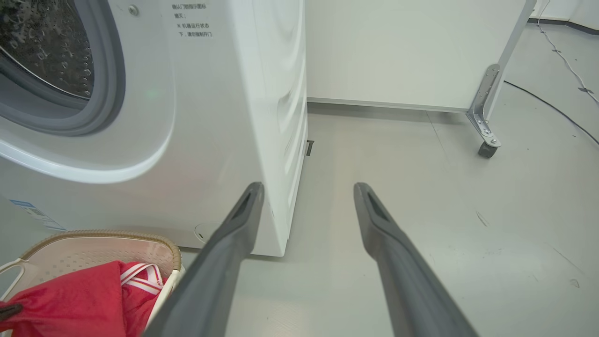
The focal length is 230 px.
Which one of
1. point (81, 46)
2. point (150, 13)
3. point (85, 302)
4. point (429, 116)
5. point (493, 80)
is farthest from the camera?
point (429, 116)

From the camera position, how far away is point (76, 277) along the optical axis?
33.6 cm

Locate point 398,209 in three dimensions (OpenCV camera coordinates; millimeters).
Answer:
(243, 103, 558)

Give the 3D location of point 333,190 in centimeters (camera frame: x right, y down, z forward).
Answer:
(9.4, 6.3, 60.7)

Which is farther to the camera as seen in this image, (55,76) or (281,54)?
(55,76)

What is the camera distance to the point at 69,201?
1.295 ft

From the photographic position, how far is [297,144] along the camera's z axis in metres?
0.541

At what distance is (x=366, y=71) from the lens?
0.730 meters

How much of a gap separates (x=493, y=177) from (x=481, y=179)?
3.7 centimetres

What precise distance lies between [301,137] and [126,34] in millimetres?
435

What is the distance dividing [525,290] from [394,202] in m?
0.286

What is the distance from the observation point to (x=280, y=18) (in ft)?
0.963

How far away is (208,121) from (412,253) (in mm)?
221

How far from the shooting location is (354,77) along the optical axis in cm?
75.3

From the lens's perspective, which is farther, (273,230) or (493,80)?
(493,80)

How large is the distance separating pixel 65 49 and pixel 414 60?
86.1 cm

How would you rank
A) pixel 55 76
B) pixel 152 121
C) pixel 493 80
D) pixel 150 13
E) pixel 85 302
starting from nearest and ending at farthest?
pixel 150 13, pixel 152 121, pixel 85 302, pixel 55 76, pixel 493 80

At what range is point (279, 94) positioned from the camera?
0.320m

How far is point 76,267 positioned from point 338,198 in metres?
0.541

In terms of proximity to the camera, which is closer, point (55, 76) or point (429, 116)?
point (55, 76)

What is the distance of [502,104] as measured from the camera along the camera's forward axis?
0.925m

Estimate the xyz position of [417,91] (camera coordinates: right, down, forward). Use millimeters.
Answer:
(391, -245, 747)

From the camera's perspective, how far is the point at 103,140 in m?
0.304
